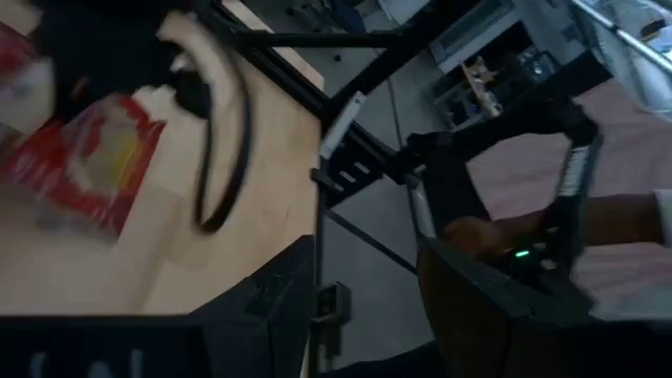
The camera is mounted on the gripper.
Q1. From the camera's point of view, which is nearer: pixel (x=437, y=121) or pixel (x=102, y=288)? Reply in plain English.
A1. I'd say pixel (x=102, y=288).

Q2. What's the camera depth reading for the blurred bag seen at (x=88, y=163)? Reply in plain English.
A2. 32.0 cm, roughly.

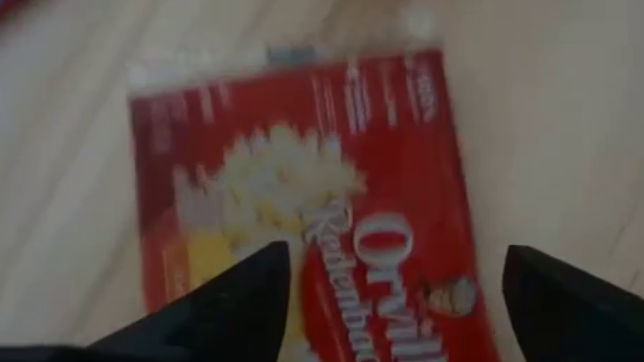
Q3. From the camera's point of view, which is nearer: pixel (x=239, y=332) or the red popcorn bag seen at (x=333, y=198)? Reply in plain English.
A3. I'd say pixel (x=239, y=332).

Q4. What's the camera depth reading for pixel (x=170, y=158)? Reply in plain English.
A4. 15.1 cm, roughly.

